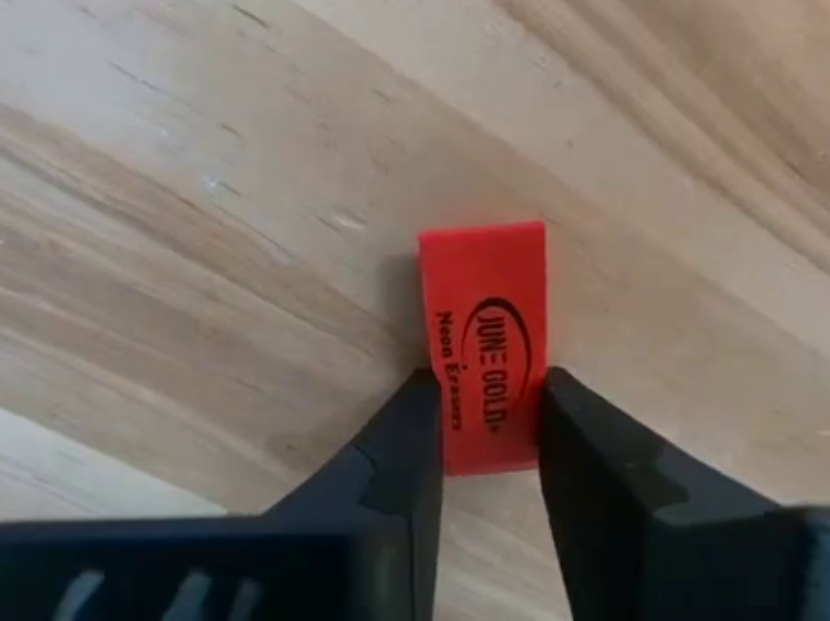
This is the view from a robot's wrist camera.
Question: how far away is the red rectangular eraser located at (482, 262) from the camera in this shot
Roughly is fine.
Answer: About 9 centimetres.

